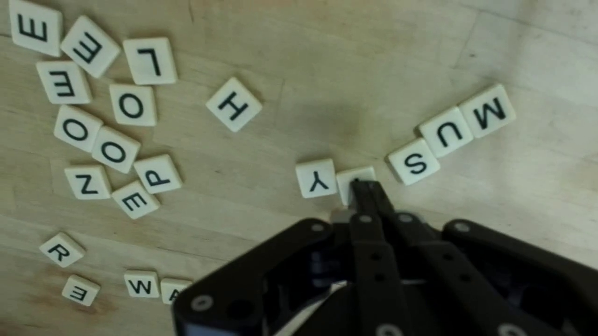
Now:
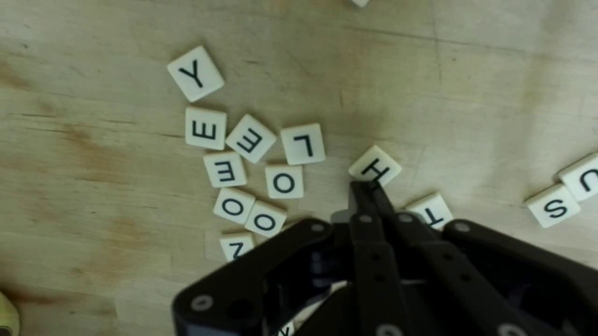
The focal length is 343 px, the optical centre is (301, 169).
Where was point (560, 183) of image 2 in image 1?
[420, 135]
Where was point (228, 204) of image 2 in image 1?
[69, 126]
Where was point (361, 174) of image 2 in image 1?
[219, 109]
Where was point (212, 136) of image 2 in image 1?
[43, 37]
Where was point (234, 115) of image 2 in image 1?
[70, 16]
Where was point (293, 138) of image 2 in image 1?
[137, 50]
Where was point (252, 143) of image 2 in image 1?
[91, 52]
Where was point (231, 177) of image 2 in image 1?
[71, 92]
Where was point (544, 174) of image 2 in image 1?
[405, 125]
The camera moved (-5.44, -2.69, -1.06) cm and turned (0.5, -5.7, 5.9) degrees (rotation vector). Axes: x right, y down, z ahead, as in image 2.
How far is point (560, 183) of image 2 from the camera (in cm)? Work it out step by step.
In image 1: (420, 135)
Lens distortion: small
Without the rotation = (420, 135) rotated by (-0.5, 5.7, -5.9) degrees = (455, 122)
Shift in x = 455 - 560 = -105 px
Pixels from centre = 455 - 301 = 154 px
Depth = (focal length * move right - pixels from centre * move ahead) / shift = (343 * (-5.44) - 154 * (-1.06)) / (-105) = (-1865.92 - (-163.24)) / (-105) = -1702.68 / (-105) = 16.2 cm
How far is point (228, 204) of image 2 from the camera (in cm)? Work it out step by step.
In image 1: (69, 126)
Lens distortion: small
Without the rotation = (69, 126) rotated by (-0.5, 5.7, -5.9) degrees = (113, 152)
Shift in x = 113 - 228 = -115 px
Pixels from centre = 113 - 301 = -188 px
Depth = (focal length * move right - pixels from centre * move ahead) / shift = (343 * (-5.44) - (-188) * (-1.06)) / (-115) = (-1865.92 - 199.28) / (-115) = -2065.2 / (-115) = 18.0 cm
